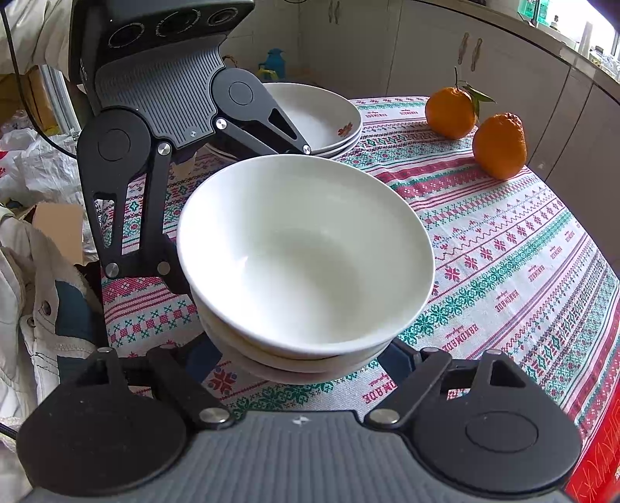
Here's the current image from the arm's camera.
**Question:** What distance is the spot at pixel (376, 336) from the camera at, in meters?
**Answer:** About 0.088 meters

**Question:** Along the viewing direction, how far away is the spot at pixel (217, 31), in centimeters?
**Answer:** About 11.8 centimeters

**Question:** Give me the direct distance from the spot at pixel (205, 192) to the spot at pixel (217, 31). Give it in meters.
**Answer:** About 0.102 meters

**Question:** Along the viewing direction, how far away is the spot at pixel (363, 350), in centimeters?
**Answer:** About 9.4 centimeters

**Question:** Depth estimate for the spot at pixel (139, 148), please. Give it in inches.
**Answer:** About 4.8 inches

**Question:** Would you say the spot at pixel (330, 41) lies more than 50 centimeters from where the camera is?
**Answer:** Yes

